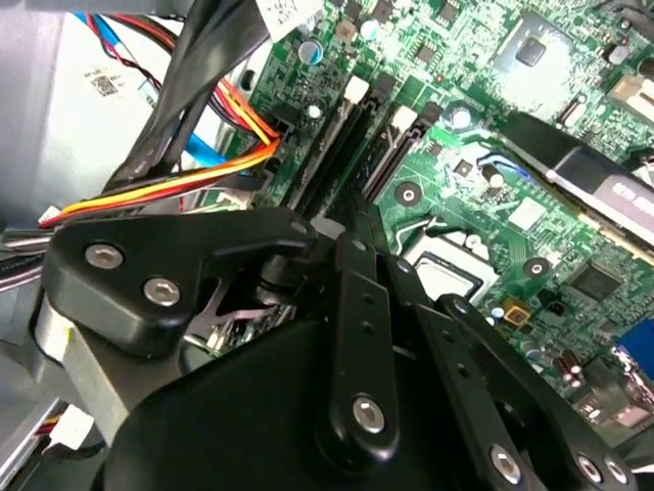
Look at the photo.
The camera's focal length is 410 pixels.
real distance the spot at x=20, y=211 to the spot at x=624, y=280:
319 mm
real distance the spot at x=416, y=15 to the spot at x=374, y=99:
35 mm
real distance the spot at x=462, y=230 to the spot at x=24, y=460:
227 mm
